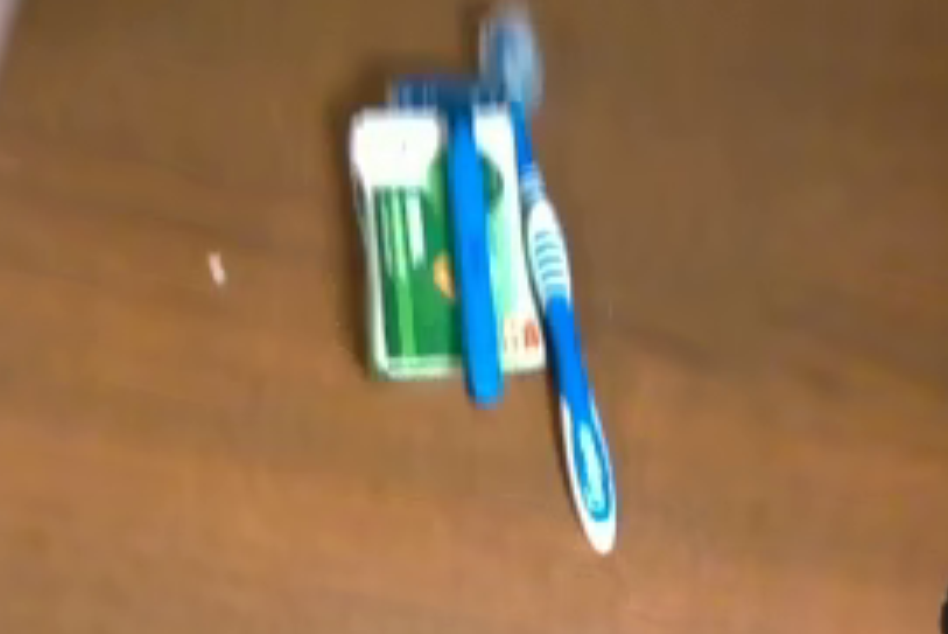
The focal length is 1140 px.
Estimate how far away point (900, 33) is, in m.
0.453
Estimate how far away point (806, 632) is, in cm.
37.0
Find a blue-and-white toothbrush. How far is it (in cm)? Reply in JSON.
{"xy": [505, 47], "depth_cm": 40.7}
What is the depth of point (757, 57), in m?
0.443
